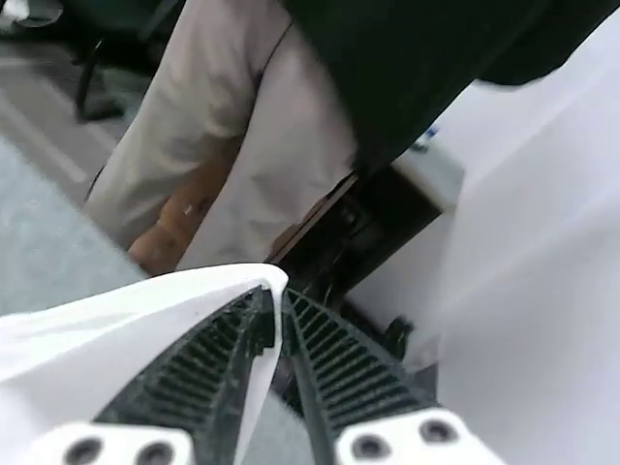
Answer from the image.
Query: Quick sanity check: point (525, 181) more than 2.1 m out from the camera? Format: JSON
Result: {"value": false}
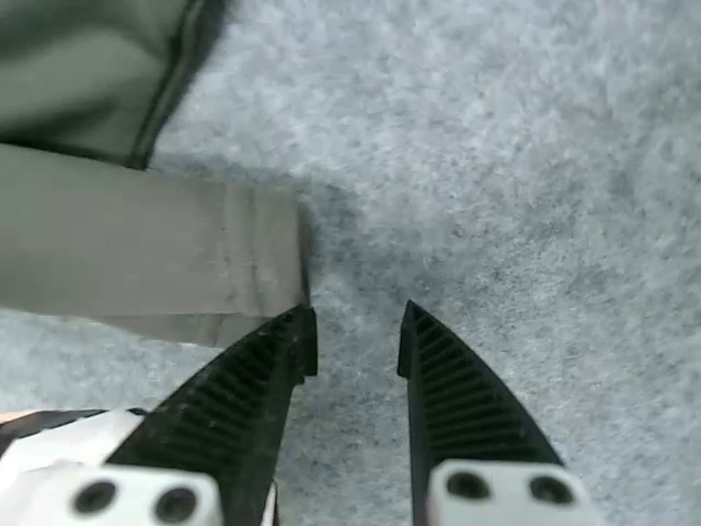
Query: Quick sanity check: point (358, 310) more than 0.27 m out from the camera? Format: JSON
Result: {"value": false}
